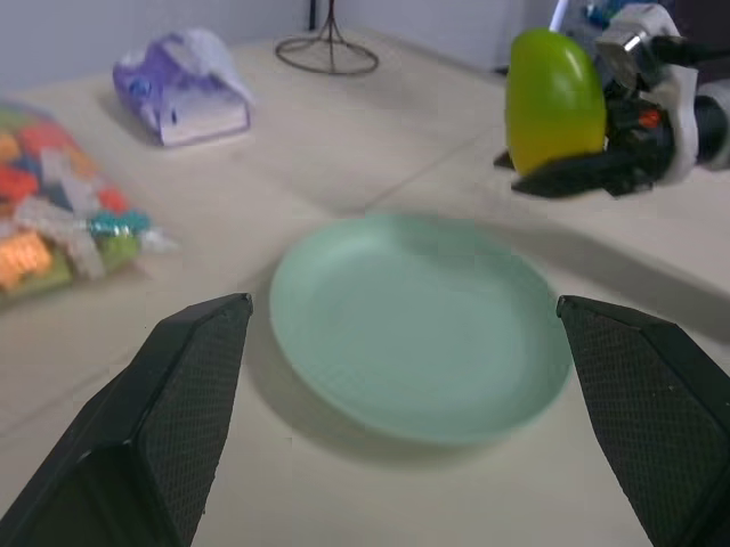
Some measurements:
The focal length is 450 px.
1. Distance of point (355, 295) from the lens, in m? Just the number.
0.311
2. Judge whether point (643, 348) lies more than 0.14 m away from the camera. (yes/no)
no
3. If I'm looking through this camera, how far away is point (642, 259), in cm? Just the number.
38.2
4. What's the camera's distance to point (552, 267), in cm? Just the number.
36.0
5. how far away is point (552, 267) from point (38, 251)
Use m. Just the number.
0.353
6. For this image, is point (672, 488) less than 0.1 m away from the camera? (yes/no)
yes
